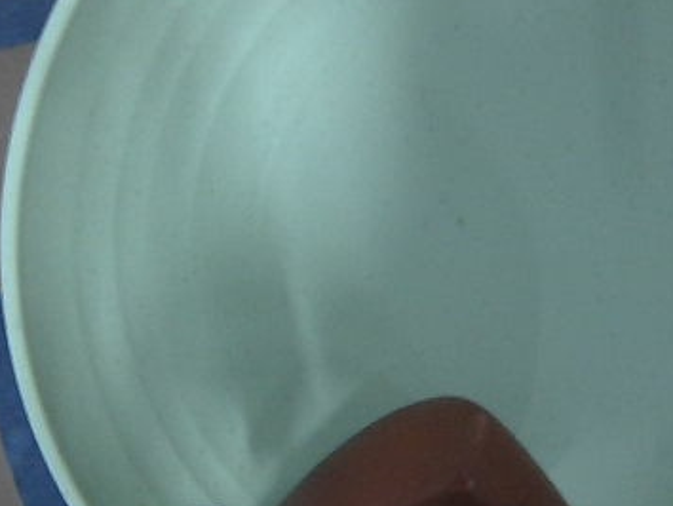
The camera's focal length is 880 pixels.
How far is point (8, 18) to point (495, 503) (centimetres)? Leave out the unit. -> 12.4
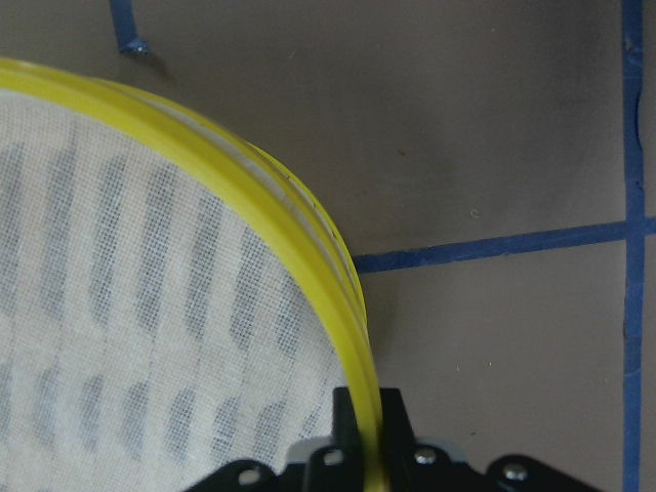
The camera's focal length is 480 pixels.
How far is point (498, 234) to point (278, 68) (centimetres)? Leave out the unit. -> 14.0
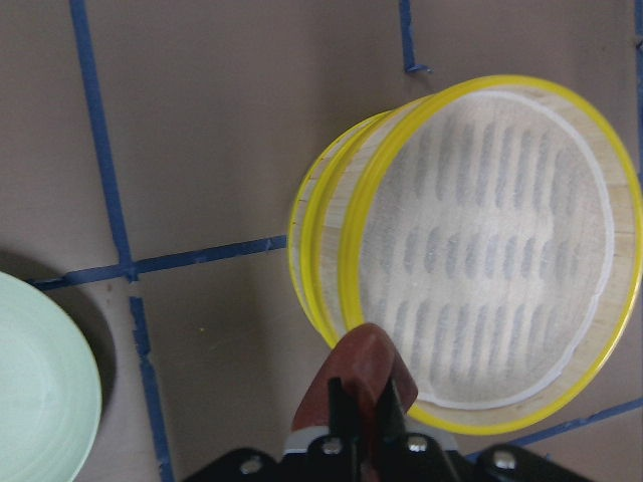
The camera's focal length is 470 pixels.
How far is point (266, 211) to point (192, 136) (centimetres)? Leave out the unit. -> 8.0
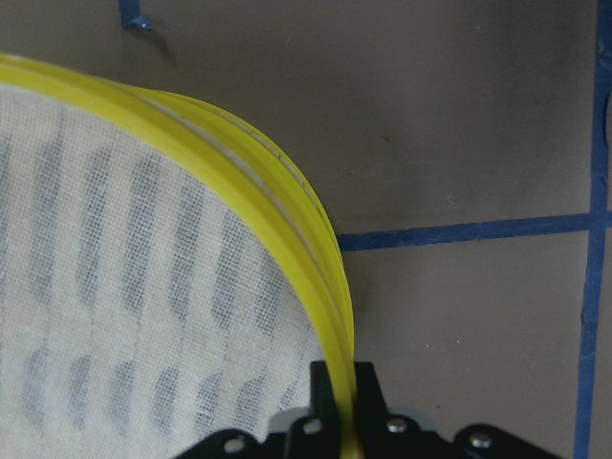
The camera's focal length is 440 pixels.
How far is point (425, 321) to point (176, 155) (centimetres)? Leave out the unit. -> 19.1
